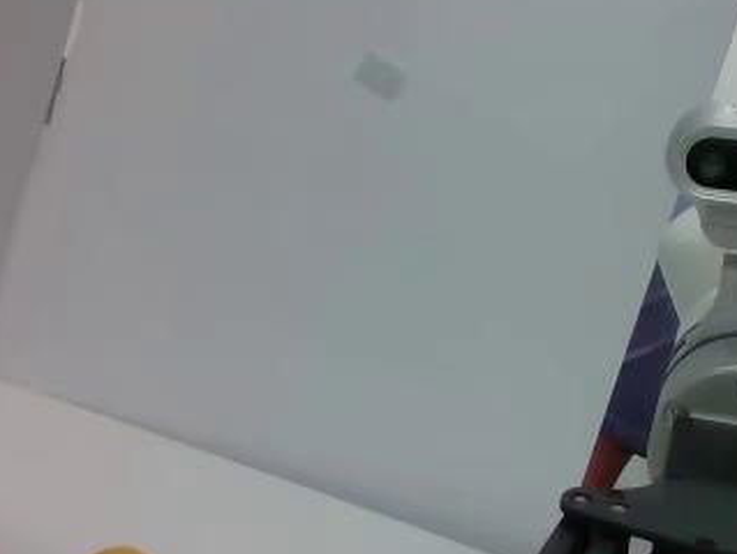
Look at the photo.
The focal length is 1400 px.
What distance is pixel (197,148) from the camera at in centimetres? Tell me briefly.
Around 92.7 cm.
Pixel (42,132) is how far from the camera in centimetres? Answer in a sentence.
Pixel (42,132) sits about 94.5 cm away.
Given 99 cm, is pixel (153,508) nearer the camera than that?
Yes.
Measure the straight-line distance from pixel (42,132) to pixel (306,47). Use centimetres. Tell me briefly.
Roughly 18.3 cm in a straight line.
